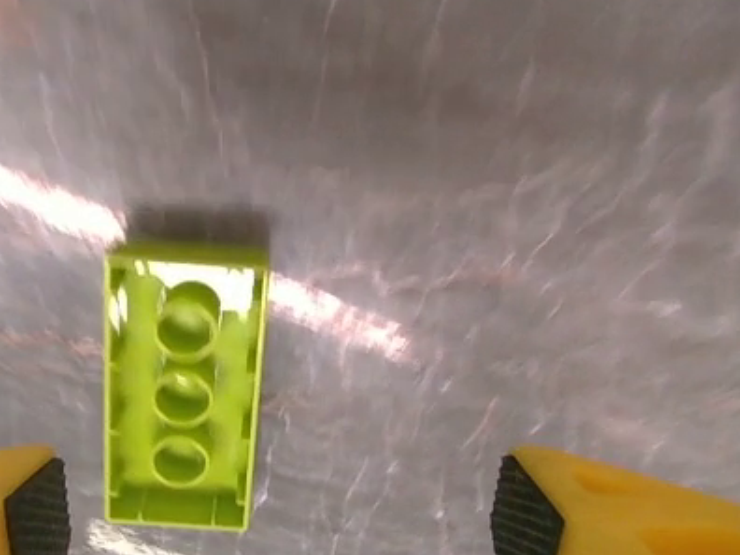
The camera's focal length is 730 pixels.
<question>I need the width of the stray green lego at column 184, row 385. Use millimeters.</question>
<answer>Approx. 32mm.</answer>
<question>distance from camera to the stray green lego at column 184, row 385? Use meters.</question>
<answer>Approx. 0.153m.</answer>
